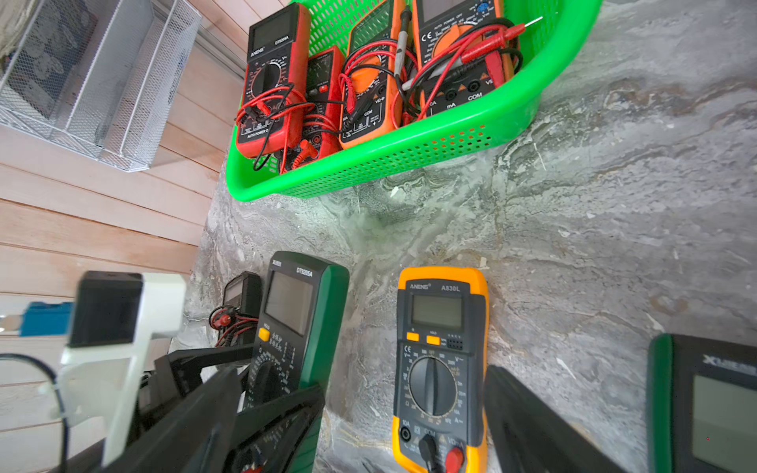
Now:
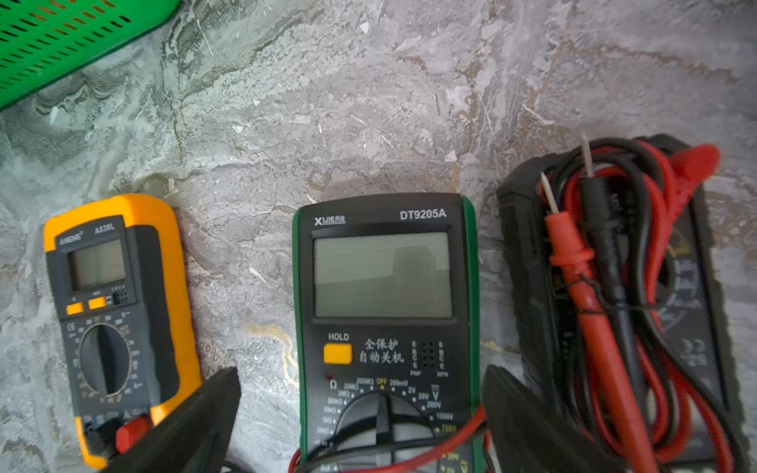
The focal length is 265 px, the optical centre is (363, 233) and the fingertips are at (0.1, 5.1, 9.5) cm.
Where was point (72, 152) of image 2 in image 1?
[402, 218]
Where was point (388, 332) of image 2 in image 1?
out of view
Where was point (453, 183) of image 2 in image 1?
out of view
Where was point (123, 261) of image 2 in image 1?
[461, 317]
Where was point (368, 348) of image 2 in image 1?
out of view
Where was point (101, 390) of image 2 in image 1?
[423, 408]
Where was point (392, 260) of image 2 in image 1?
out of view
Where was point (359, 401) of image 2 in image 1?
out of view
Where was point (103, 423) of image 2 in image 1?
[420, 435]
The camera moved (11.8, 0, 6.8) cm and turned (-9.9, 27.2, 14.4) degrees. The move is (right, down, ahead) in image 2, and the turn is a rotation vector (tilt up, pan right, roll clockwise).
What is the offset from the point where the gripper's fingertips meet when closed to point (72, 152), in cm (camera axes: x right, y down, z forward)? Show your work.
Match in image 1: (402, 218)
Lens distortion: small
With the camera's turn undone = (402, 218) rotated by (9.9, -27.2, -14.4) degrees = (261, 176)
Disparity in x = 261 - 72 = 189 px
Pixels from centre = 261 - 363 = -102 px
Depth = (focal length * move right - pixels from centre * move ahead) / disparity = (265 * 11.8 - (-102) * 6.8) / 189 = (3127 - (-693.6)) / 189 = 3820.6 / 189 = 20.2 cm
Right of the camera ≈ -22.2 cm
Down from the camera ≈ -5.8 cm
Offset = (right, down, depth) - fingertips = (-22.2, -5.8, 20.2) - (0.1, 5.1, 9.5) = (-22.3, -10.9, 10.7) cm
Between the fingers? no
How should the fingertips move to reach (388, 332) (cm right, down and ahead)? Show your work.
Match in image 1: out of view, so can't triangulate
Estimated depth ≈ 11.9 cm
Right of the camera ≈ 1.1 cm
Down from the camera ≈ 4.2 cm
Offset = (right, down, depth) - fingertips = (1.1, 4.2, 11.9) - (0.1, 5.1, 9.5) = (1.0, -0.9, 2.4) cm
Between the fingers? no
